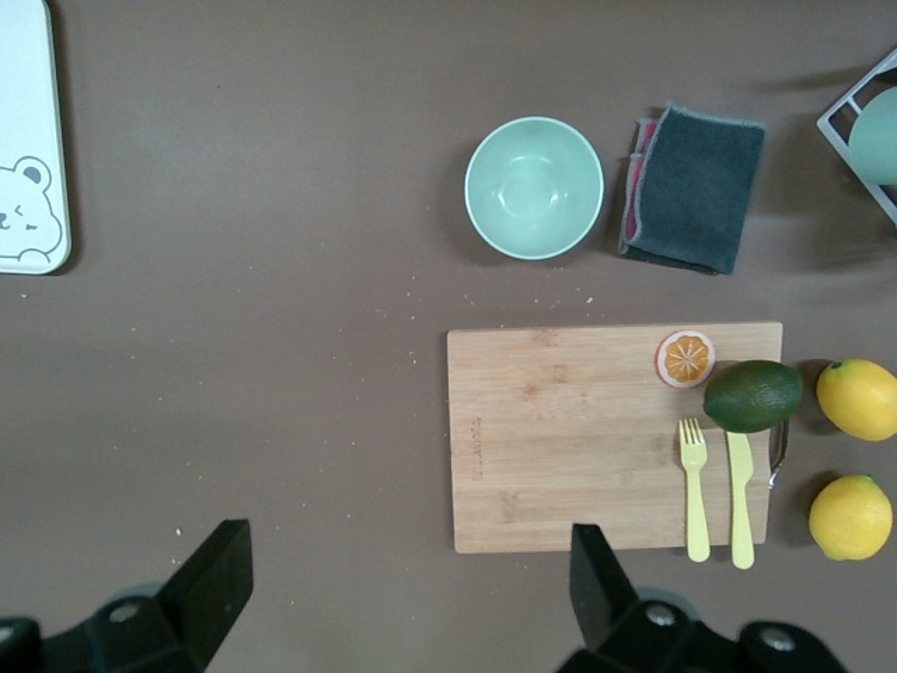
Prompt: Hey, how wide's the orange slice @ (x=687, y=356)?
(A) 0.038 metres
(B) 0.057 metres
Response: (B) 0.057 metres

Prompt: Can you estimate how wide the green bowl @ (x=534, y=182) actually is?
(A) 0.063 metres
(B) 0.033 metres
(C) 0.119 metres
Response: (C) 0.119 metres

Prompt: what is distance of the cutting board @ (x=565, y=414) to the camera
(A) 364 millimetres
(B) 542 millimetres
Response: (B) 542 millimetres

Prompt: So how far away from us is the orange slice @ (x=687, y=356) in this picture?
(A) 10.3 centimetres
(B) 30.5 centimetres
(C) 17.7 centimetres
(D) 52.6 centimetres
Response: (D) 52.6 centimetres

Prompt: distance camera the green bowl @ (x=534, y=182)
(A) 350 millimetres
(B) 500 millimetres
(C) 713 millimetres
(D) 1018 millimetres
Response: (B) 500 millimetres

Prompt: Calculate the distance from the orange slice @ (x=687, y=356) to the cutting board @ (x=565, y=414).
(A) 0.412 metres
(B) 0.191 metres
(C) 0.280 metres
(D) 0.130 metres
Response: (D) 0.130 metres

